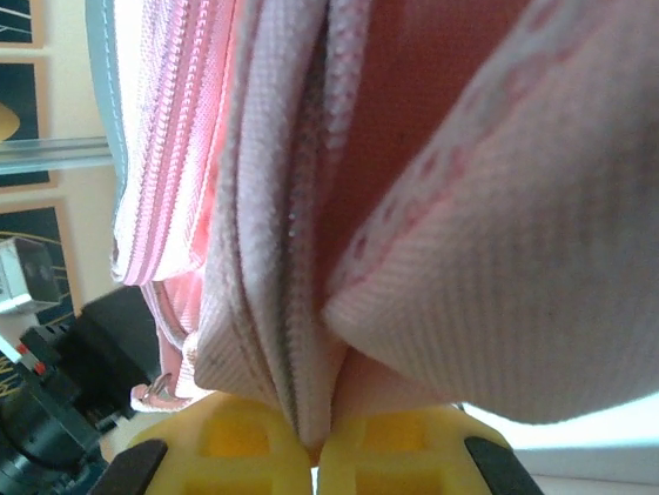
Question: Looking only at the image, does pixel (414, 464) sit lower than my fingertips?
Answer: Yes.

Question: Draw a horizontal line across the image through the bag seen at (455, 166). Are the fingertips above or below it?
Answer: In the image, the fingertips are below the bag seen at (455, 166).

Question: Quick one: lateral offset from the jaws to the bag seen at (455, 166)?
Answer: It comes to 15 millimeters to the right.

